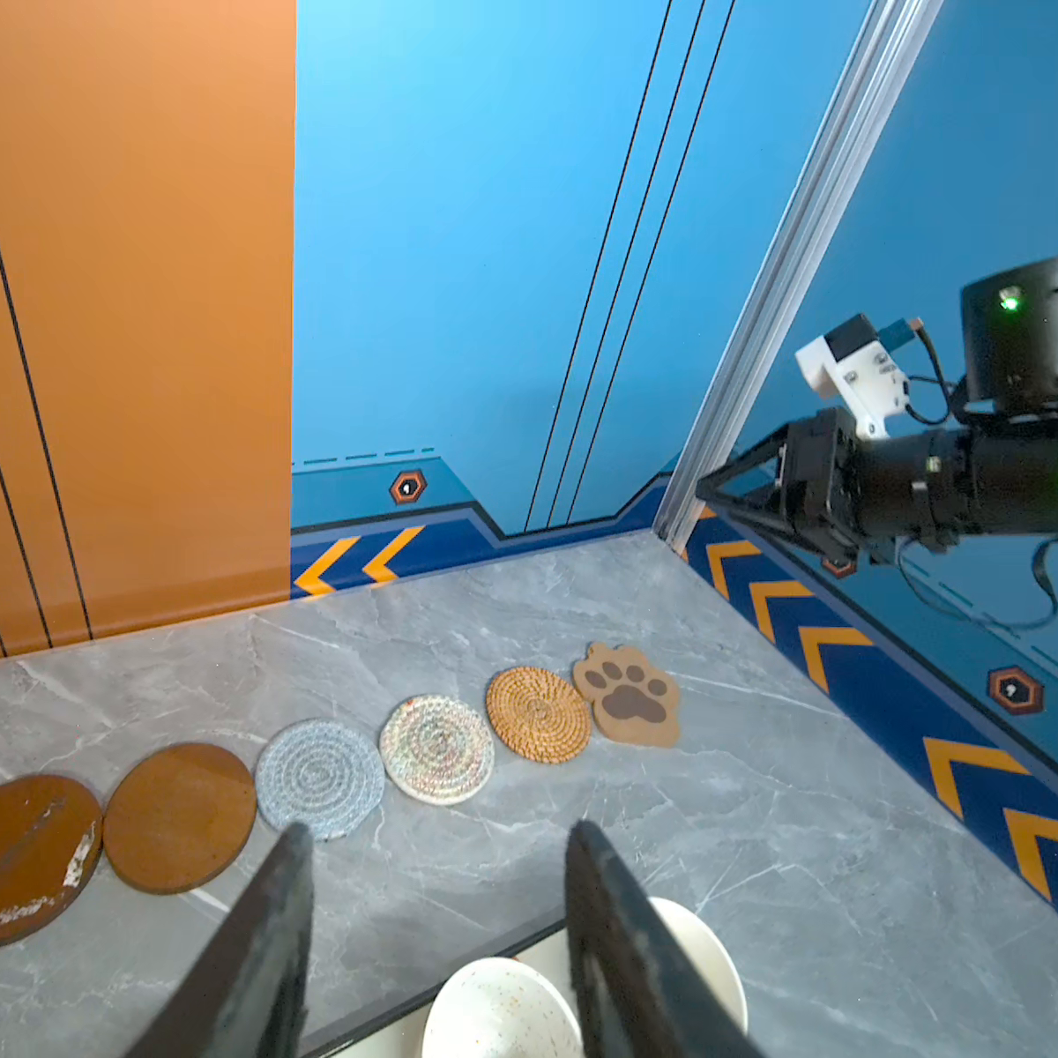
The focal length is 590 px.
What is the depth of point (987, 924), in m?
0.508
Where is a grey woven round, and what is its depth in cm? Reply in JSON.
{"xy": [321, 778], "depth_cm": 50.5}
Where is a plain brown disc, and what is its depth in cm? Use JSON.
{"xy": [179, 815], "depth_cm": 46.0}
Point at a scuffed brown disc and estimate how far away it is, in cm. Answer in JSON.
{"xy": [9, 861], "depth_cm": 41.6}
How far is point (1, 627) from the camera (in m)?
0.561
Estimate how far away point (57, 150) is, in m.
0.391
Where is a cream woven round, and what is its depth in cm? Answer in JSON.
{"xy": [438, 750], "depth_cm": 54.5}
